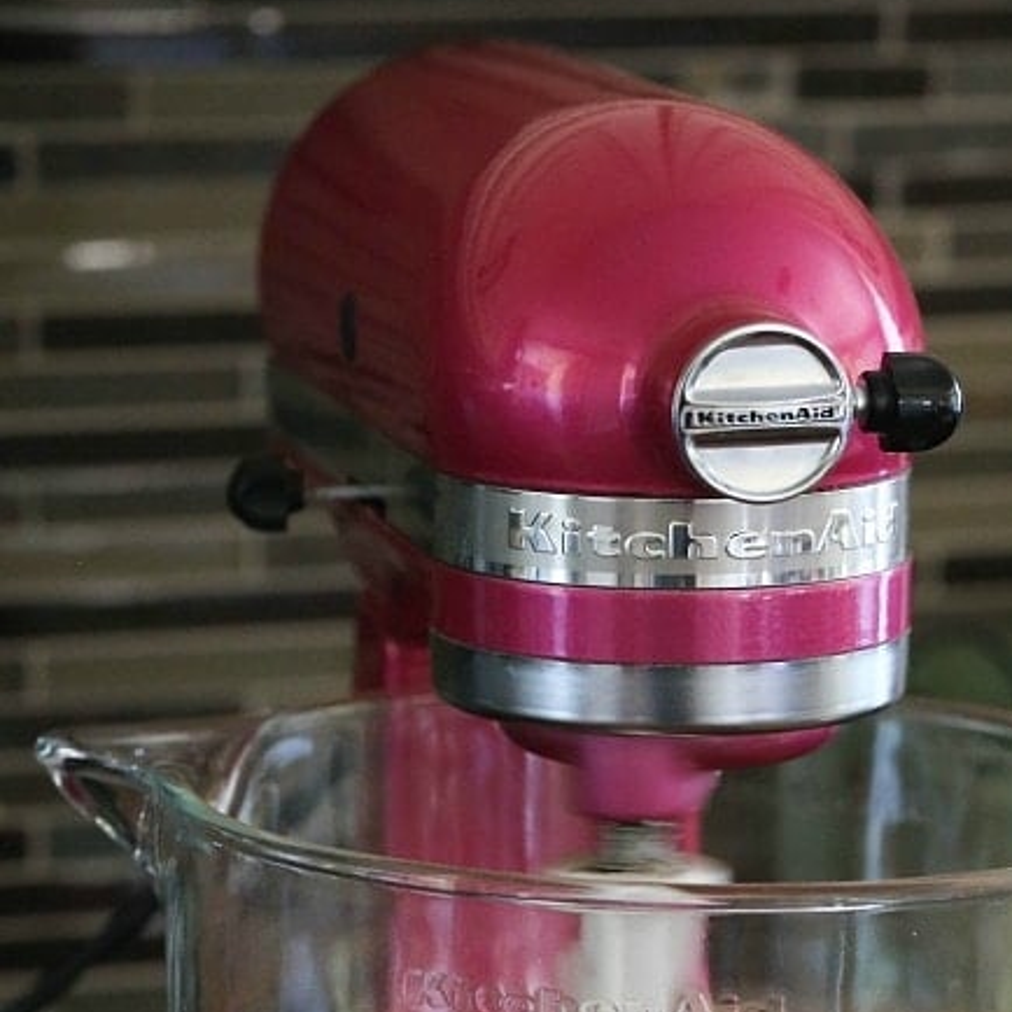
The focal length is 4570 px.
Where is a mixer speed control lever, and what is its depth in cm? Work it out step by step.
Position in the image: (285, 493)
Edge pixels: (227, 490), (385, 495)
Apparent size = sqrt((385 - 227)^2 + (495 - 490)^2) = 158 px
True size ≈ 4.0 cm
Depth = focal length * true size / apparent size = 4570 * 4.0 / 158 = 115.7 cm
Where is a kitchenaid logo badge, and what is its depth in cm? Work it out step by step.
Position in the image: (700, 539)
Edge pixels: (509, 539), (896, 535)
Apparent size = sqrt((896 - 509)^2 + (539 - 535)^2) = 387 px
True size ≈ 8.5 cm
Depth = focal length * true size / apparent size = 4570 * 8.5 / 387 = 100.4 cm
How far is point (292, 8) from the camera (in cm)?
152.6
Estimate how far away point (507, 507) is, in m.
1.011
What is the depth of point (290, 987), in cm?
107.2
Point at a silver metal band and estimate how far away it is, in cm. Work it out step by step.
Position in the image: (600, 521)
Edge pixels: (278, 427), (898, 563)
Apparent size = sqrt((898 - 278)^2 + (563 - 427)^2) = 635 px
True size ≈ 14.0 cm
Depth = focal length * true size / apparent size = 4570 * 14.0 / 635 = 100.8 cm
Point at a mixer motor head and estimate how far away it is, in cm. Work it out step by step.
Position in the image: (595, 416)
Edge pixels: (371, 73), (812, 745)
Apparent size = sqrt((812 - 371)^2 + (745 - 73)^2) = 804 px
True size ≈ 17.8 cm
Depth = focal length * true size / apparent size = 4570 * 17.8 / 804 = 101.2 cm
